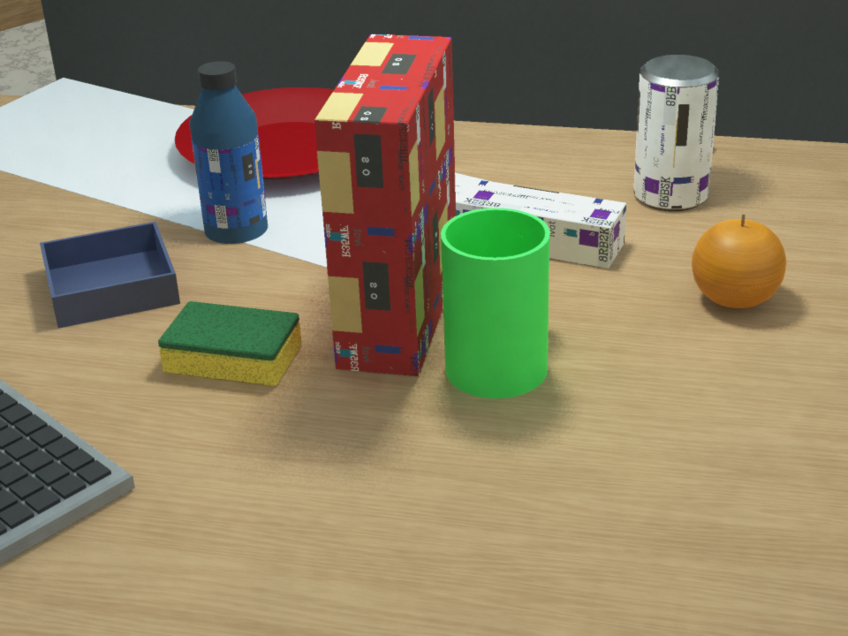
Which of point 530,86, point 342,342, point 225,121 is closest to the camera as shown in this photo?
point 342,342

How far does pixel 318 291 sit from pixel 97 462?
0.882 ft

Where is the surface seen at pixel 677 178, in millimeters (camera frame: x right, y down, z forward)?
(217, -119, 1157)

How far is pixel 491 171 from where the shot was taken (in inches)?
49.51

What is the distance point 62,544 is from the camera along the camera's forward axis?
0.83m

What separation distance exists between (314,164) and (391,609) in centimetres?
59.2

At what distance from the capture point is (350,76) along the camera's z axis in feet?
3.09

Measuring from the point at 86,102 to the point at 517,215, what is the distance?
0.66 m

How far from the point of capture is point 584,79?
5.334 feet

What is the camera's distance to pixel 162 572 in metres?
0.81

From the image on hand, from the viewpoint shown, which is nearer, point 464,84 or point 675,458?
point 675,458

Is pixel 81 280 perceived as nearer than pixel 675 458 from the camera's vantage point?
No

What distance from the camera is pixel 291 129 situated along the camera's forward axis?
52.91 inches

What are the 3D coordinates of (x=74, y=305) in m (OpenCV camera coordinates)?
(-0.271, -0.010, 1.044)

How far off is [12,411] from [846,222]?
69.7cm

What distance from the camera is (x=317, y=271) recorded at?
111.1 cm

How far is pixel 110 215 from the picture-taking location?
120.9 centimetres
